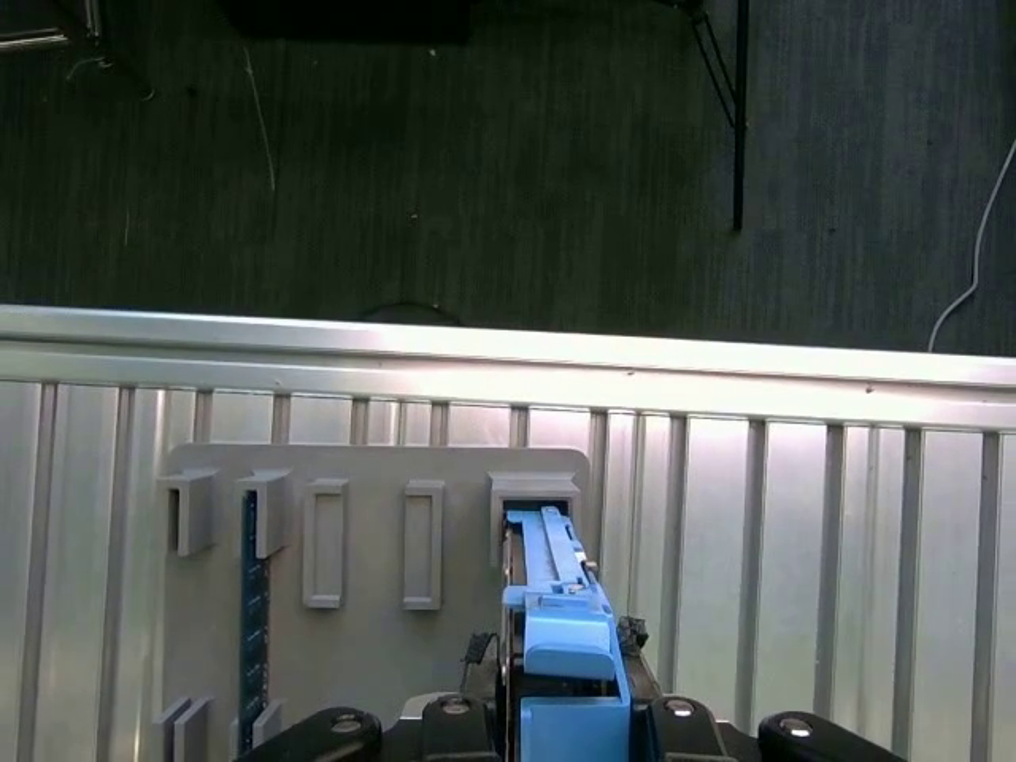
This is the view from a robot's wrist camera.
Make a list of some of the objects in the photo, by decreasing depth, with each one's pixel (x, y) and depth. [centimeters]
black metal stand: [732, 97], 100.7 cm
black metal stand: [91, 37], 97.6 cm
dark blue circuit board: [253, 697], 28.7 cm

